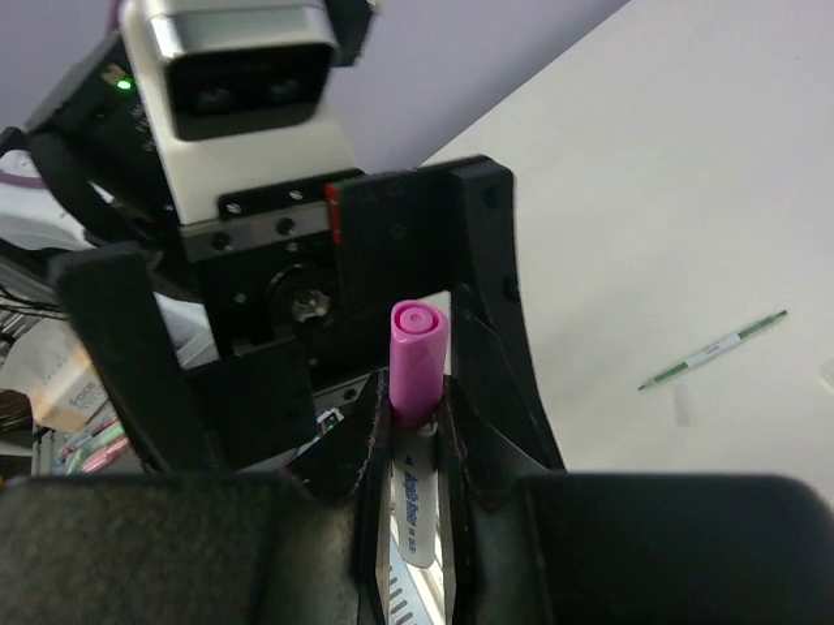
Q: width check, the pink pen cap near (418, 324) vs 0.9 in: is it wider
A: no
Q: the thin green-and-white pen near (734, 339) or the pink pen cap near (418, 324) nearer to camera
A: The pink pen cap, I think.
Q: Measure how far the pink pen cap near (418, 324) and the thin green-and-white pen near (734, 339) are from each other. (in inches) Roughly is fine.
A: It's about 17 in.
